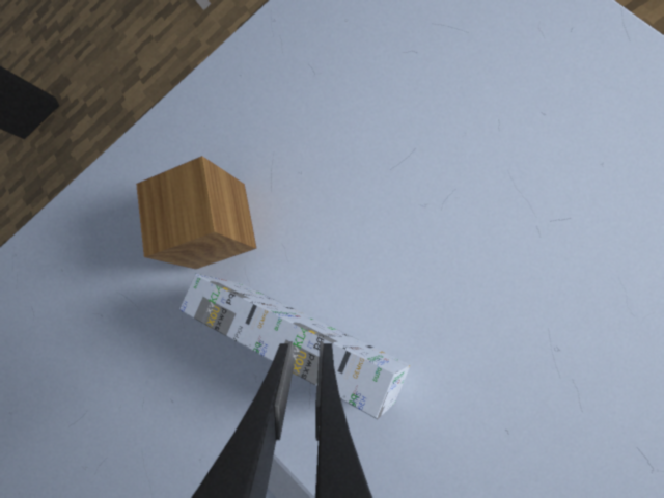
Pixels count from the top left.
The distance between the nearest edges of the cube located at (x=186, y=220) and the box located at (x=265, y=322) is 22 mm.
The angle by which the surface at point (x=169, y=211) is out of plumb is 90°.
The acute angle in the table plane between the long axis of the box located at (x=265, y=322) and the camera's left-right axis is 24°.
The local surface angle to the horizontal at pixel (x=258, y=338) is 0°.
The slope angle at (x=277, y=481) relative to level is 0°.
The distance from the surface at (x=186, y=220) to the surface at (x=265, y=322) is 88 mm.
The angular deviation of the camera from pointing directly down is 22°.
